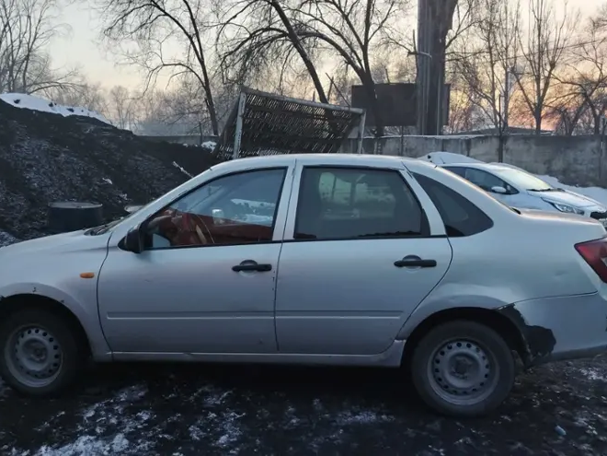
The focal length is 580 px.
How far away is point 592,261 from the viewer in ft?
12.1

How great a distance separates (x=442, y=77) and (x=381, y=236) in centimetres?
2514

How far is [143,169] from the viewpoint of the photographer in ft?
45.8

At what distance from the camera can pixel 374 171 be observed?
3.91 meters

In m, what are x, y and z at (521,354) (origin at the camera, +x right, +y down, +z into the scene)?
(1.41, 0.82, 3.79)

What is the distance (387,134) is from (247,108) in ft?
96.8

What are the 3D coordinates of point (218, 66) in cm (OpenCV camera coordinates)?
(-354, -670, 2407)

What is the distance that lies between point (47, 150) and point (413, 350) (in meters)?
11.5

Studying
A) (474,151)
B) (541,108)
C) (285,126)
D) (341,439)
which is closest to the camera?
(341,439)

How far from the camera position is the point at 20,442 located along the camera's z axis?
3.40m

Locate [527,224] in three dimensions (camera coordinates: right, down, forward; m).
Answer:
(1.43, -0.02, 3.73)

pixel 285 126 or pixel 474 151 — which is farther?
pixel 474 151

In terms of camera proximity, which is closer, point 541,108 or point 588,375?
point 588,375

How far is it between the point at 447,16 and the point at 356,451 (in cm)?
2618

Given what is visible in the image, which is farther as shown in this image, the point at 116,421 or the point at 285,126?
the point at 285,126

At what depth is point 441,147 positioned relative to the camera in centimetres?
2206

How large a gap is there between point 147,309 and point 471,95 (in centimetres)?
3329

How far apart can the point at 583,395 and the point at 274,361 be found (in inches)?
88.8

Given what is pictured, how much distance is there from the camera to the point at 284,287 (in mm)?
3696

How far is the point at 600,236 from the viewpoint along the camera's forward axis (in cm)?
381

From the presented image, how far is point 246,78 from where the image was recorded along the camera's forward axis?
2416 centimetres

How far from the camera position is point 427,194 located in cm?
380

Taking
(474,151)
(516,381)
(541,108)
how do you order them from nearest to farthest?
(516,381)
(474,151)
(541,108)
